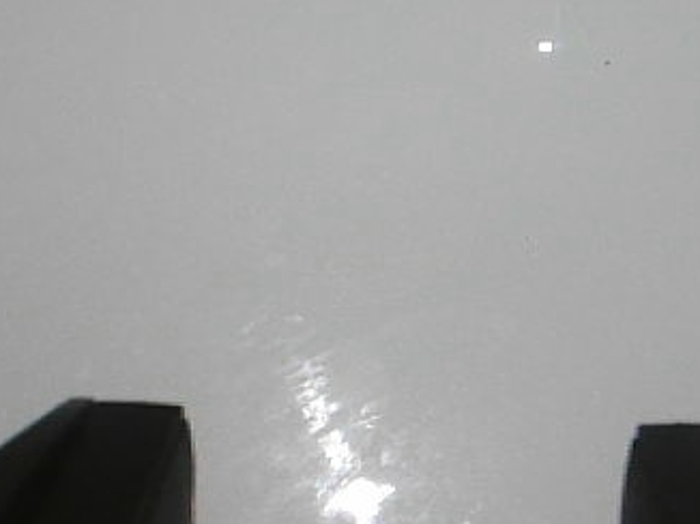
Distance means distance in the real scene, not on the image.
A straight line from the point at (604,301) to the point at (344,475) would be 0.144 meters long.
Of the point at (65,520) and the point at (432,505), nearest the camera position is the point at (65,520).
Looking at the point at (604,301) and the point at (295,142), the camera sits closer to the point at (604,301).
